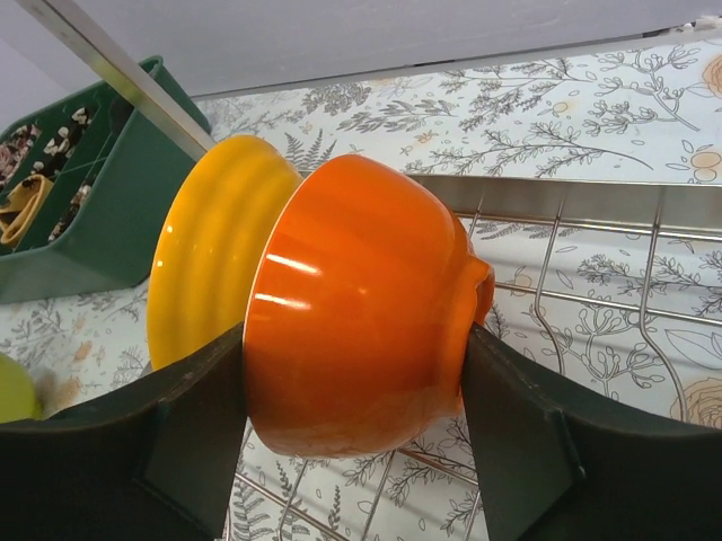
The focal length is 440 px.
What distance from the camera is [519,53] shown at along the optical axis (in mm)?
355

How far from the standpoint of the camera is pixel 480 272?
0.475 feet

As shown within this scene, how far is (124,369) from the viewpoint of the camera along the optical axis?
0.36 metres

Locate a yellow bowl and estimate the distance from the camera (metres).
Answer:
(209, 247), 0.153 metres

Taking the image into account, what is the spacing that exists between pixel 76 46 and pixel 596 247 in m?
0.27

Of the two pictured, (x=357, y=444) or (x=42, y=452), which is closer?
(x=42, y=452)

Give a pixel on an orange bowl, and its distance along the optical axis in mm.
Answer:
(361, 304), 121 mm

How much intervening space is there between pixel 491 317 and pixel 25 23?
75.1 centimetres

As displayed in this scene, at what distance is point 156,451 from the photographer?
0.08 m

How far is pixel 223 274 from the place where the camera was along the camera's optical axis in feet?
0.51

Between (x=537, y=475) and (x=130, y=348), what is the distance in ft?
1.21

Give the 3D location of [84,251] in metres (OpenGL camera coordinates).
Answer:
(-0.225, 0.019, -0.356)

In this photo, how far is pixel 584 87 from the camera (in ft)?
0.96

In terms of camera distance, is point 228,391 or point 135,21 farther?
point 135,21

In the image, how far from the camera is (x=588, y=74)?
11.68 inches

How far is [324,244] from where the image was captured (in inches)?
4.89

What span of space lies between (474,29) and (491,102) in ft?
0.28

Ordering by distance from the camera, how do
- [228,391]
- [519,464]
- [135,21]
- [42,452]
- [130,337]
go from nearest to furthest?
[42,452] → [519,464] → [228,391] → [130,337] → [135,21]

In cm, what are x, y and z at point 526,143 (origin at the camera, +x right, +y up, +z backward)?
(10.9, 8.7, -29.2)
